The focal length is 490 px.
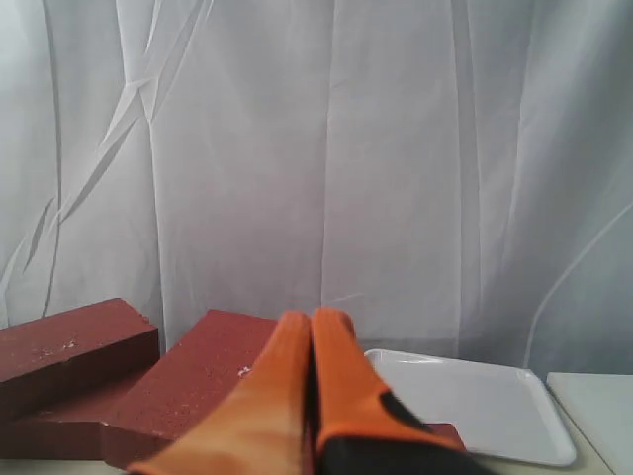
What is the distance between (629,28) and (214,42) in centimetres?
54.6

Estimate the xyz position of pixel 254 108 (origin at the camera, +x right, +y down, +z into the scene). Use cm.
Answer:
(-8.3, -15.1, 67.3)

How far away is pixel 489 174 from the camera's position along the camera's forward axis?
706 mm

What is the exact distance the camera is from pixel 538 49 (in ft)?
2.147

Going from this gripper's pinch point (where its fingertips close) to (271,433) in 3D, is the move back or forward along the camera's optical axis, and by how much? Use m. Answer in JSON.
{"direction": "back", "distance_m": 0.053}

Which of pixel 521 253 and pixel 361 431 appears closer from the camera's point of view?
pixel 361 431

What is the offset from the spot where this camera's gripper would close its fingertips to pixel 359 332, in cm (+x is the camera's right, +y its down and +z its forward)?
(7.2, 15.1, 65.8)

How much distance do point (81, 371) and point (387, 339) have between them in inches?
17.40

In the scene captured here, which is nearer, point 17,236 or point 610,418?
point 610,418

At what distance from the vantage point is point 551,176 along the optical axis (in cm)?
70.7

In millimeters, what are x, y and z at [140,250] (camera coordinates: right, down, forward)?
(-261, 50, 733)

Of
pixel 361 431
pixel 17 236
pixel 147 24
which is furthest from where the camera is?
pixel 17 236

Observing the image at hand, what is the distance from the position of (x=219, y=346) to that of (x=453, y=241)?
0.375 meters

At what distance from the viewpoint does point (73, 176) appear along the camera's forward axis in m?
0.700

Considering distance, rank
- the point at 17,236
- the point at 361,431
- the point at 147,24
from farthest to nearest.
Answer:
the point at 17,236 → the point at 147,24 → the point at 361,431

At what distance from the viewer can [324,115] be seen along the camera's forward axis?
677 millimetres

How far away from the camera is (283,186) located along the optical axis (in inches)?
27.80

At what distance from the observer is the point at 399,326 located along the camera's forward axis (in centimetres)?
77.7

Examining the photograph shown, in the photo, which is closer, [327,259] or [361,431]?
[361,431]

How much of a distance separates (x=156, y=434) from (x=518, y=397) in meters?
0.496

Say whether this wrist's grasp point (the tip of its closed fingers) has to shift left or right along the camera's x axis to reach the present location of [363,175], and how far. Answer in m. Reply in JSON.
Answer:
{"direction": "right", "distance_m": 0.071}

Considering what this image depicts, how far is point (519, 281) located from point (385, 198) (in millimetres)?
252

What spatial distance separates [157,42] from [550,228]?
2.020 ft

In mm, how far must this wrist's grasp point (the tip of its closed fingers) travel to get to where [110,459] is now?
449

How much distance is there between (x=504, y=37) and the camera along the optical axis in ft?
2.130

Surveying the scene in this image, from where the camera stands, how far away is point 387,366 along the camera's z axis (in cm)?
74.2

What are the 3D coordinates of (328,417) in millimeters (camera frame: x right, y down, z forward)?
(2, 30, 73)
